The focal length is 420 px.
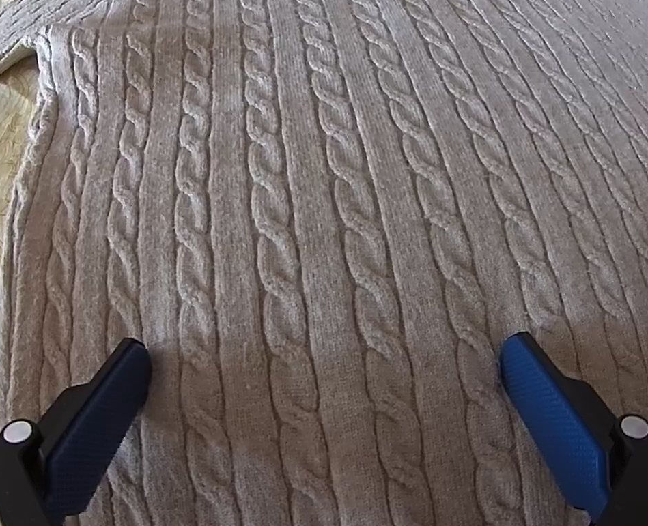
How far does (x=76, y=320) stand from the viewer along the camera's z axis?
0.113 m

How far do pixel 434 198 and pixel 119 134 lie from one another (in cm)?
12.0

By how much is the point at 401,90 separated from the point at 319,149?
1.75 inches

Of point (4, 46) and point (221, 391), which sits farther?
point (4, 46)

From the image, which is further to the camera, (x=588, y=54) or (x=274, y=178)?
(x=588, y=54)

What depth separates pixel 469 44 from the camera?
16.2 centimetres

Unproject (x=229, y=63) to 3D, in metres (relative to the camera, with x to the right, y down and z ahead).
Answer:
(-0.040, -0.084, 0.159)

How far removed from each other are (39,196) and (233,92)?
8.6cm

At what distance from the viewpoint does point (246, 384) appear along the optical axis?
107 millimetres

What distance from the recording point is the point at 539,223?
0.409 ft

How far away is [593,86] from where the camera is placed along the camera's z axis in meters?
0.153

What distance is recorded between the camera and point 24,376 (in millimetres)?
102

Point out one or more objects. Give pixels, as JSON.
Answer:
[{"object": "beige cable-knit sweater", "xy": [330, 204]}]

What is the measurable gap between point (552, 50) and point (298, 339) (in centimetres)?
18.0

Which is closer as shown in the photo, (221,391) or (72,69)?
(221,391)

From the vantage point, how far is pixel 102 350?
11.0 centimetres

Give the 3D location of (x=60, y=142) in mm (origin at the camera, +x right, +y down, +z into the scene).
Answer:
(-109, -47, 143)

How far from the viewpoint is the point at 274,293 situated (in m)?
0.117
